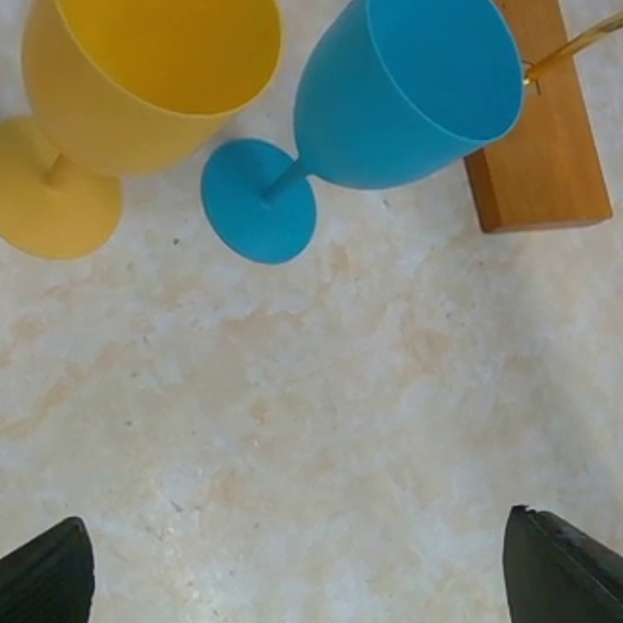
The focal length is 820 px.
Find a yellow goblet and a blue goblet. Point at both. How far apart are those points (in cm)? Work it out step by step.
Yellow goblet: pixel (146, 42), depth: about 32.4 cm
Blue goblet: pixel (409, 46), depth: about 37.8 cm
Gap across the image: about 11.4 cm
Depth gap = 37.8 - 32.4 = 5.4 cm
Straight-line distance = sqrt(gap across the image^2 + depth gap^2) = sqrt(11.4^2 + 5.4^2) = 12.6 cm
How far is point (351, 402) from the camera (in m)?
0.489
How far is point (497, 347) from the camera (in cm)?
55.7
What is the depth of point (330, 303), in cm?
49.1
